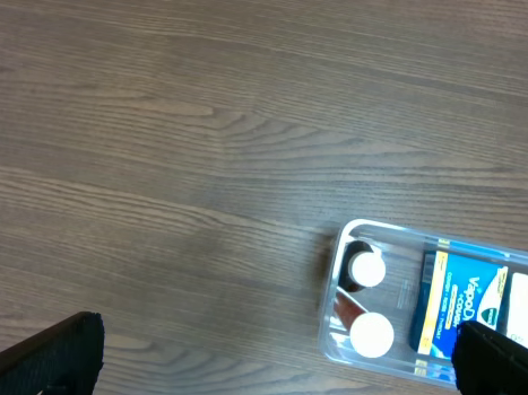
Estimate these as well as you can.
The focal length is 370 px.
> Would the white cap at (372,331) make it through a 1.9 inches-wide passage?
Yes.
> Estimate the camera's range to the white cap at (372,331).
Around 11.3 inches.
